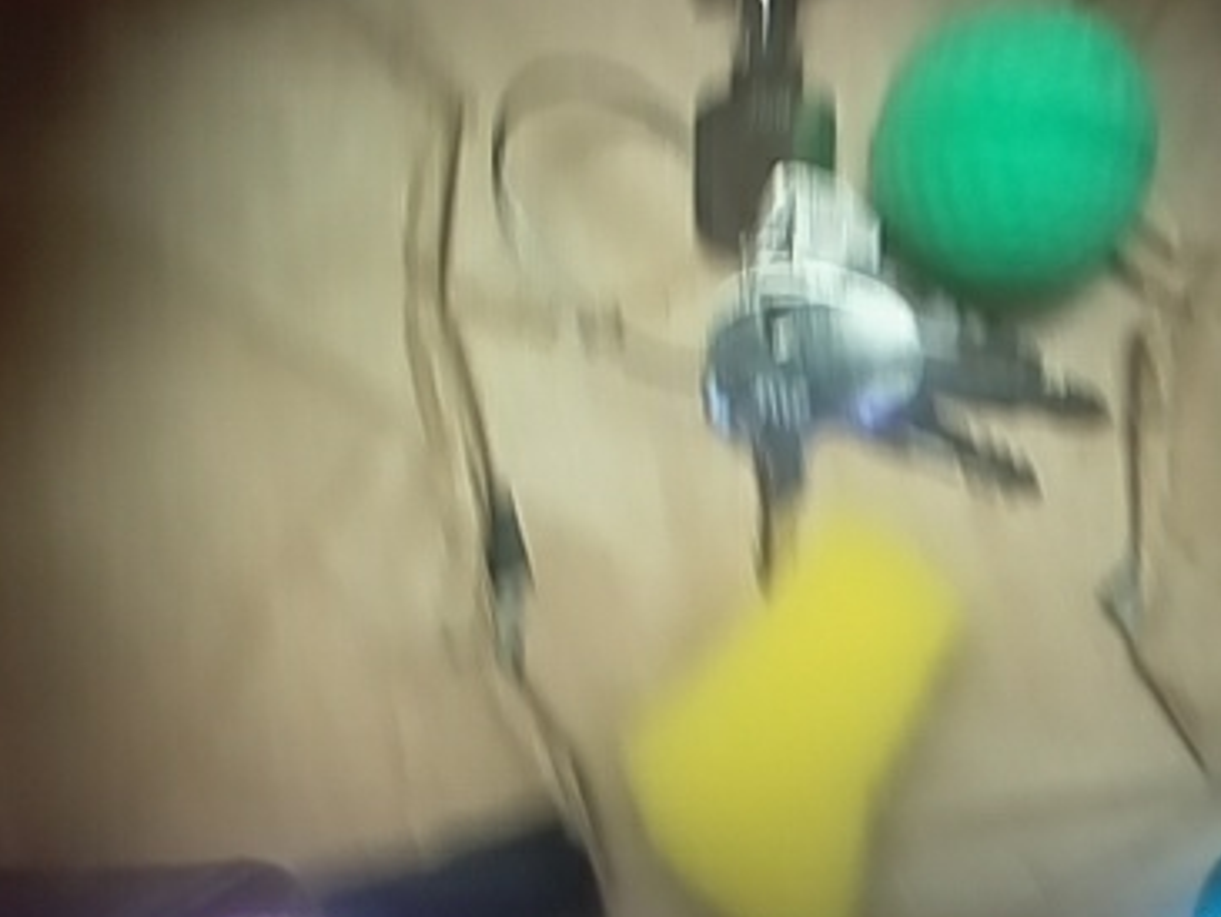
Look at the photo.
Which way would a fan aimed from the sponge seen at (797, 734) at the green dimpled foam ball push the air, left or right as seen by the camera? Format: JSON

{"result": "right"}

Nudging the green dimpled foam ball so it sits further from the image's vertical centre line means moving it which way, right or left? Format: JSON

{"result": "right"}

Scanning the photo from top to bottom, do you reach the sponge before the green dimpled foam ball? Format: JSON

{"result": "no"}

